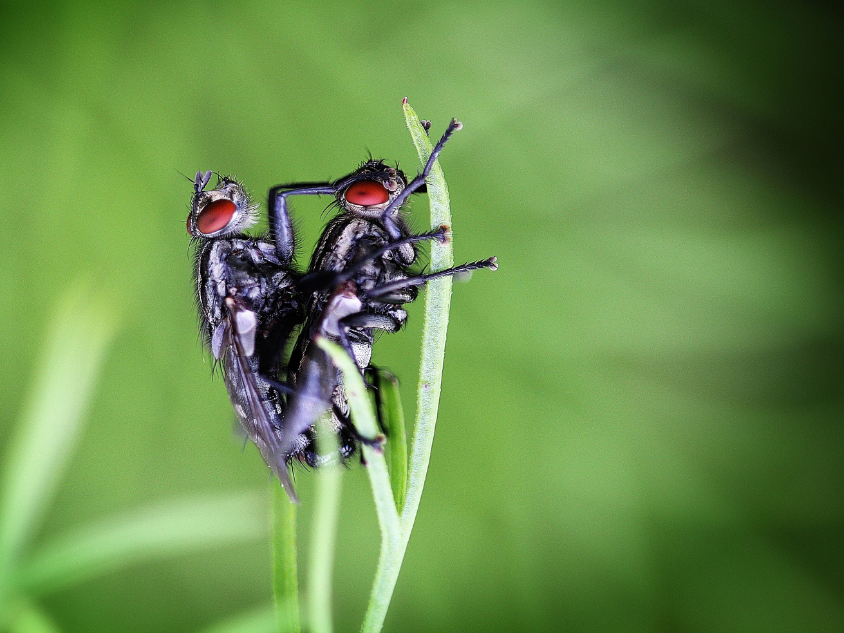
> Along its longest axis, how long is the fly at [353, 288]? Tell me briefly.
It's about 13 mm long.
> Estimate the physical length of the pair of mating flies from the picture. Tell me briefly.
Around 13 mm, longest side.
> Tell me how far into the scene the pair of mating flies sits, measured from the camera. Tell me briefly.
Somewhere near 31 mm.
